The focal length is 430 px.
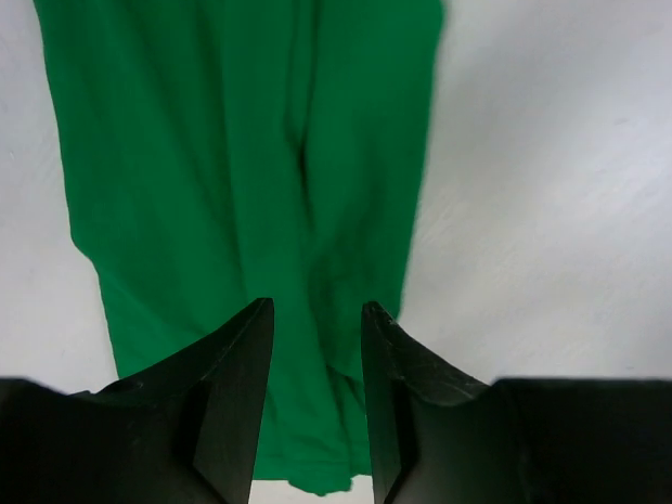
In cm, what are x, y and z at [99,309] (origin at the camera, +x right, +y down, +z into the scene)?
(-12.8, 3.1, 22.5)

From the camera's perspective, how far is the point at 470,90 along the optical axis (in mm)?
194

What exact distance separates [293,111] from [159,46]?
60mm

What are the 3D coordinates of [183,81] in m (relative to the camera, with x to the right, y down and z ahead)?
(-0.065, -0.073, 0.180)

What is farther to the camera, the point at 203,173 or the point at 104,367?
the point at 104,367

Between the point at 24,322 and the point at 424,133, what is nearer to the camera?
the point at 424,133

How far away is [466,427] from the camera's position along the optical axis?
43 mm

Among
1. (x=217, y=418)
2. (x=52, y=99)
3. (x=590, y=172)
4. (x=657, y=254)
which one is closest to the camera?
(x=217, y=418)

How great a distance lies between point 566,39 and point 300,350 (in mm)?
196

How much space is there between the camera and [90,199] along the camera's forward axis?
0.198 m

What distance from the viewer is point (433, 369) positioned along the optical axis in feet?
0.281

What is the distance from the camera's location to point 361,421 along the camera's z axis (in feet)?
0.846

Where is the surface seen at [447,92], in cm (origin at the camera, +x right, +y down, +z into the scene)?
(5.0, -7.2, 19.4)

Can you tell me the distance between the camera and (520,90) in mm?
195

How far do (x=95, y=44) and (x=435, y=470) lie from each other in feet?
0.650

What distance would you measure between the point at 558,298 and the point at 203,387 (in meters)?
0.223

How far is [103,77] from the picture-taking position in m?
0.177

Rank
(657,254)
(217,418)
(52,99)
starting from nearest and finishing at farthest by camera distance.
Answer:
(217,418) < (52,99) < (657,254)

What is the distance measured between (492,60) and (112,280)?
0.691ft

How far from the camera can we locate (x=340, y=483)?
27.8 centimetres

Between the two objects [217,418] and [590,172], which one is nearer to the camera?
[217,418]

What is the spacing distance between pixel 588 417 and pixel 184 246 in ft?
0.664

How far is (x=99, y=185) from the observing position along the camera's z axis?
19.6cm
